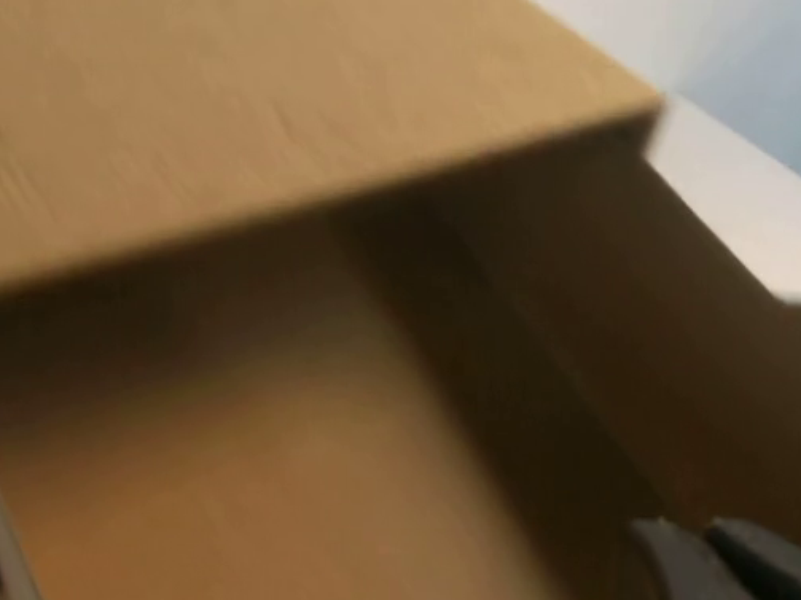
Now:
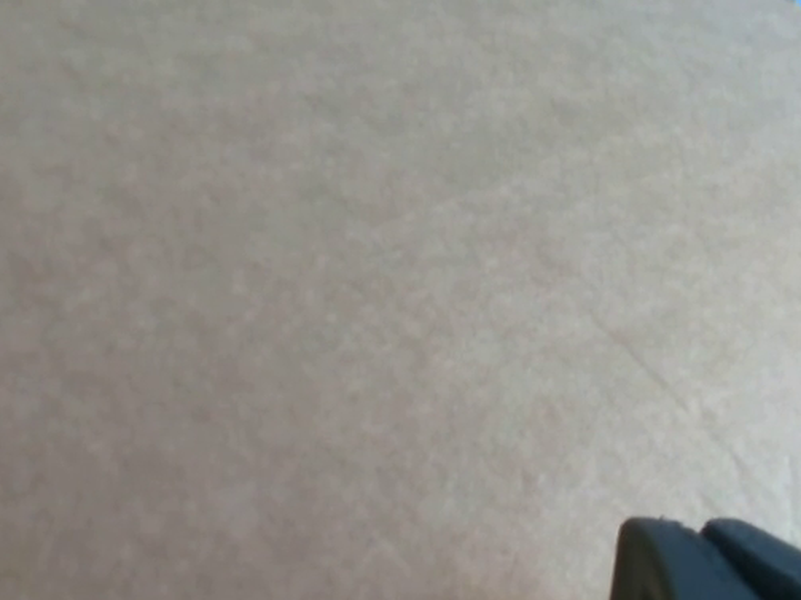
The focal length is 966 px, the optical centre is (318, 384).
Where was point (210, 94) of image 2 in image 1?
out of view
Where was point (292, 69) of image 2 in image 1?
out of view
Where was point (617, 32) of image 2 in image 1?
out of view
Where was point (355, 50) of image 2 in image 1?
out of view
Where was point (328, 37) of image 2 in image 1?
out of view
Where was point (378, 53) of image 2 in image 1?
out of view
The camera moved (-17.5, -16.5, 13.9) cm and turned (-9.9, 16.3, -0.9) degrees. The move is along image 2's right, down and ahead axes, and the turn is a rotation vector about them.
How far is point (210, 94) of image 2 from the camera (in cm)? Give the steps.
Same point in image 1: out of view, so can't triangulate
Estimated depth ≈ 15.8 cm
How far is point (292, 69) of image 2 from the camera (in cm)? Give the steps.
Same point in image 1: out of view, so can't triangulate
Estimated depth ≈ 16.9 cm
